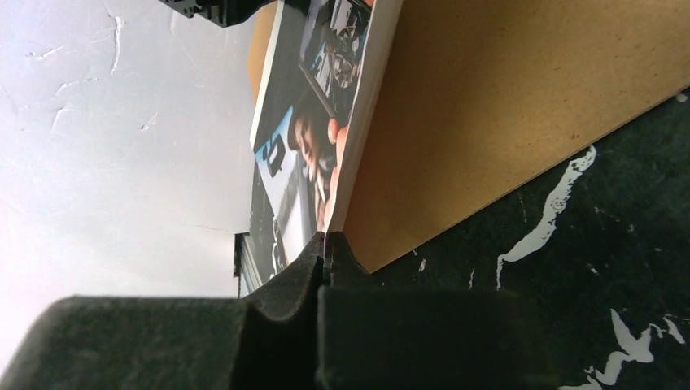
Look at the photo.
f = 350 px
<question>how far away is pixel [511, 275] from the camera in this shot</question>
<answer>12.5cm</answer>
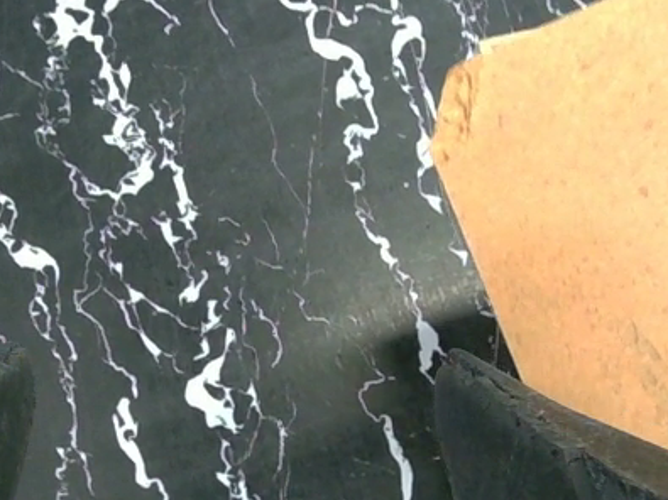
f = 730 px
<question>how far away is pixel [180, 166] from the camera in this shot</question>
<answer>43.6cm</answer>
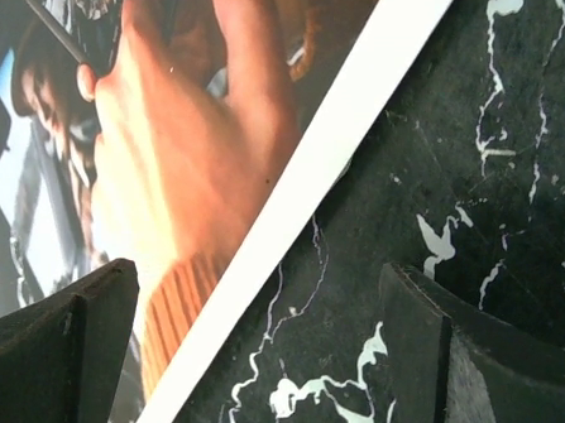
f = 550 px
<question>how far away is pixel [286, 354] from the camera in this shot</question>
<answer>19.6cm</answer>
